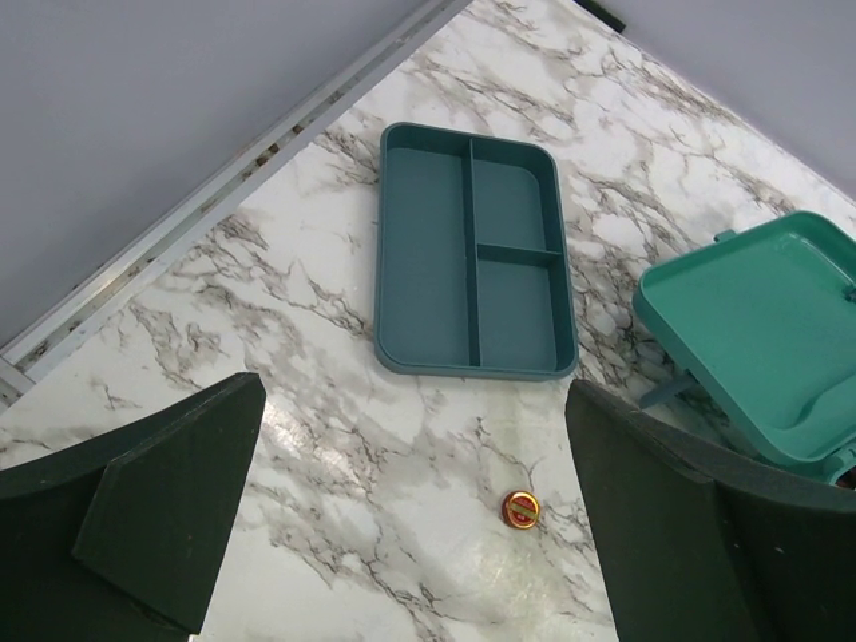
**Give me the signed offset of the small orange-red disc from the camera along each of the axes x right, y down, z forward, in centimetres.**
(6.3, 12.7, 36.6)

